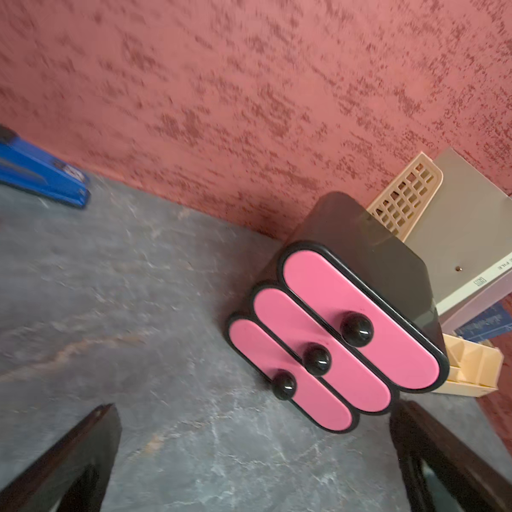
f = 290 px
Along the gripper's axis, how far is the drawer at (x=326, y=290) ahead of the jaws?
roughly 0.171 m
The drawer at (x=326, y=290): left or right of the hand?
right
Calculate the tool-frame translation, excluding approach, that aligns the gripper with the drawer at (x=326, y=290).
right: 0.068 m, down: 0.068 m
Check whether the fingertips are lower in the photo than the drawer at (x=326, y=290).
yes
